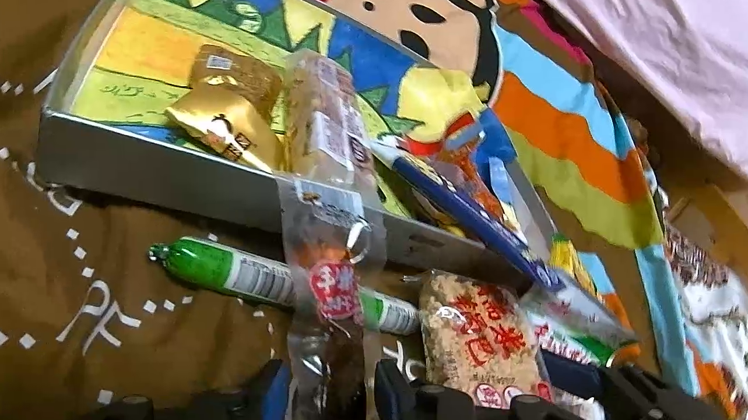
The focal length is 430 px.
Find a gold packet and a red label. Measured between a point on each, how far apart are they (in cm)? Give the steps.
Gold packet: at (216, 116), depth ~ 19.6 cm
Red label: at (333, 281), depth ~ 15.8 cm
Difference in the image plane ~ 9.7 cm
Depth difference = 19.6 - 15.8 = 3.8 cm
Distance = sqrt(difference in the image plane**2 + depth difference**2) = sqrt(9.7**2 + 3.8**2) = 10.4 cm
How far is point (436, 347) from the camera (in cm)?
20.5
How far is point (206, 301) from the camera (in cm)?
16.4
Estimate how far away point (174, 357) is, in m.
0.141
